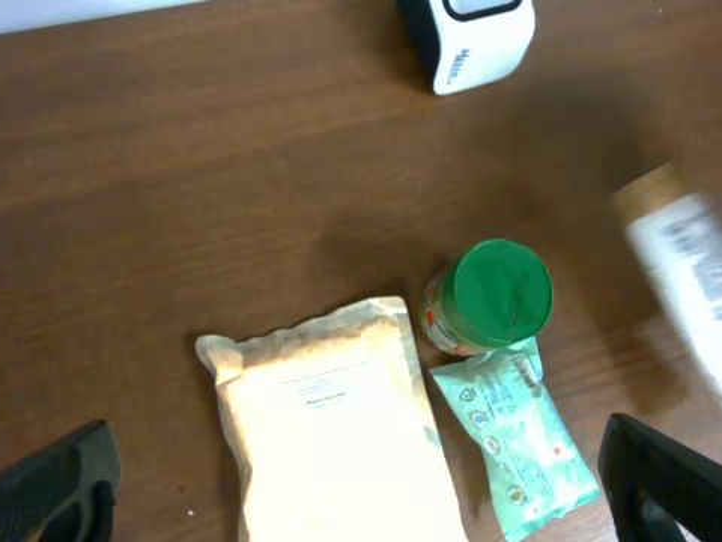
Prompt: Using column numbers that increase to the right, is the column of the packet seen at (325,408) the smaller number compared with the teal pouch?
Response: Yes

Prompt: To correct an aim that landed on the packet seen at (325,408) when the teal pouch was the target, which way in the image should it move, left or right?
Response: Right

